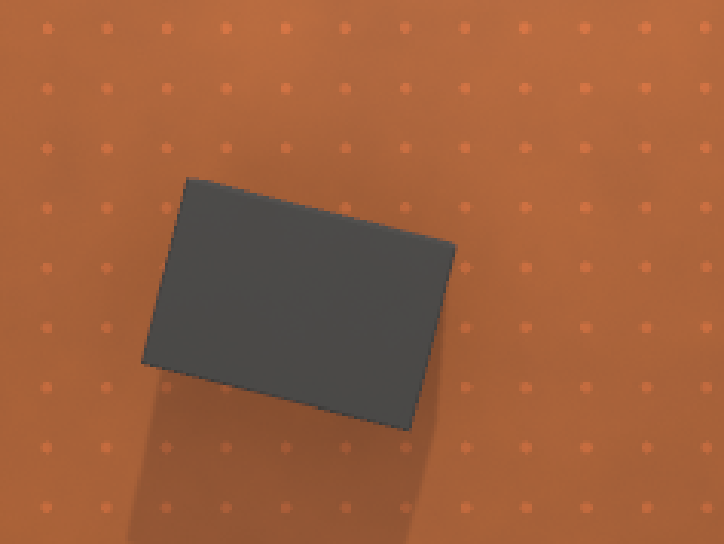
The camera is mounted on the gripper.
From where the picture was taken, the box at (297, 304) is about 40 centimetres away.
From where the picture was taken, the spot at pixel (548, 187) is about 44 centimetres away.
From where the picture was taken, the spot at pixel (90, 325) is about 44 centimetres away.
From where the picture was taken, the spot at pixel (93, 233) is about 44 centimetres away.
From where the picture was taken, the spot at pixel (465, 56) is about 44 centimetres away.
